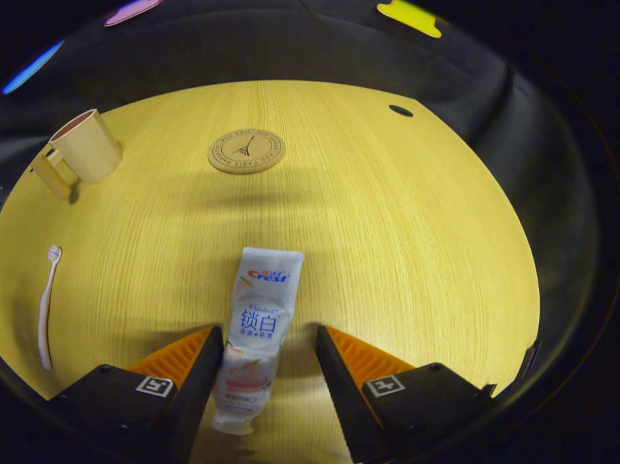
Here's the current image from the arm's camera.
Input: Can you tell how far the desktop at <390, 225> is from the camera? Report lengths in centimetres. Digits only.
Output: 21.0
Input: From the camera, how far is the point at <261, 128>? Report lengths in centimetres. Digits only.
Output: 27.0
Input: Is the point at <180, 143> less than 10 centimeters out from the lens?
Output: No
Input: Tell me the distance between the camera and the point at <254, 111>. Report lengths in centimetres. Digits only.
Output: 29.5
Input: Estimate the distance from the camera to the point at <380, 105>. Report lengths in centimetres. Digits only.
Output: 37.4
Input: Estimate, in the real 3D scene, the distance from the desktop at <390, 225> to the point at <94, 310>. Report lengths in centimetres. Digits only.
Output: 30.4
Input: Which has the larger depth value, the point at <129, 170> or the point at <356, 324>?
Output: point at <129, 170>
